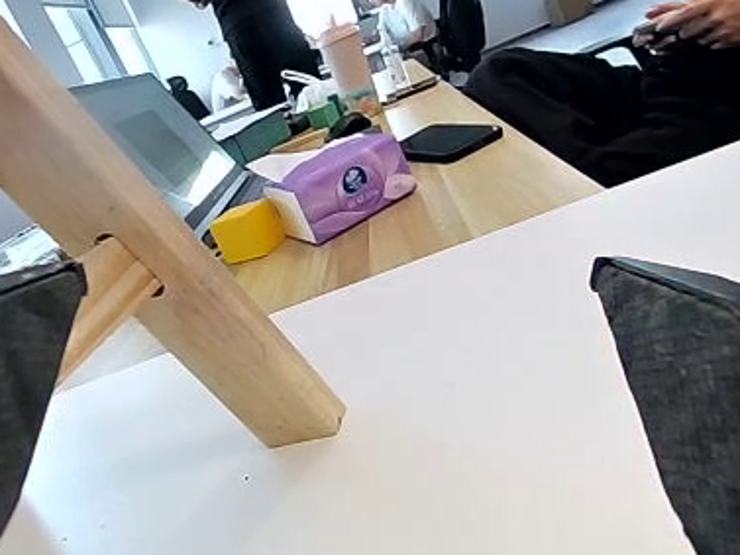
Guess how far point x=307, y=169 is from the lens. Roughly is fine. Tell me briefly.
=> 56 centimeters from the camera.
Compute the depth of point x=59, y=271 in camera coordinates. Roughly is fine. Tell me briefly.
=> 9 centimeters.
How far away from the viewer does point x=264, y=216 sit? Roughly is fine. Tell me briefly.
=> Approximately 60 centimeters.
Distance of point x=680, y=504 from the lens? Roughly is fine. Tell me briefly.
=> 8 centimeters from the camera.
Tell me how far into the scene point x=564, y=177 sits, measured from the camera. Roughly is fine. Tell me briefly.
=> Depth: 51 centimeters.
